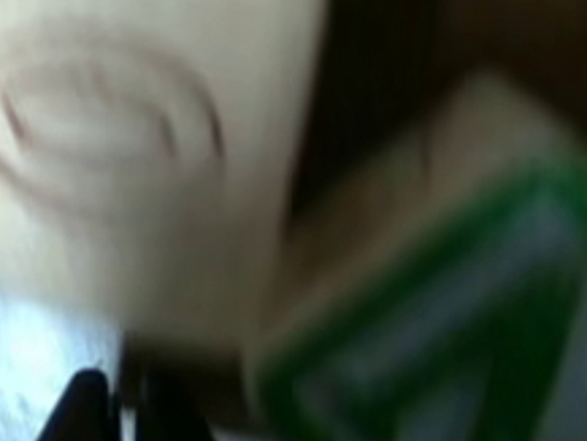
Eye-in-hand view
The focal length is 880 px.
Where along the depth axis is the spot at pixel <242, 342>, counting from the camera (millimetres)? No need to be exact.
73
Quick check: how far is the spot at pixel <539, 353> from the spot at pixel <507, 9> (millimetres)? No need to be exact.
35
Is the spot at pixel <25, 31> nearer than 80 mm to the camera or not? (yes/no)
yes
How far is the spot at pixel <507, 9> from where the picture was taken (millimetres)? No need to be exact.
89
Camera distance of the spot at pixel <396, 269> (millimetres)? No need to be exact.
70
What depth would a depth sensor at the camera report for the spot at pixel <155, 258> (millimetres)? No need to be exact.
70
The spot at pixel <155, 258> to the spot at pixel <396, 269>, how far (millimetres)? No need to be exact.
18
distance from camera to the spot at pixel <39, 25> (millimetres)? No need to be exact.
65
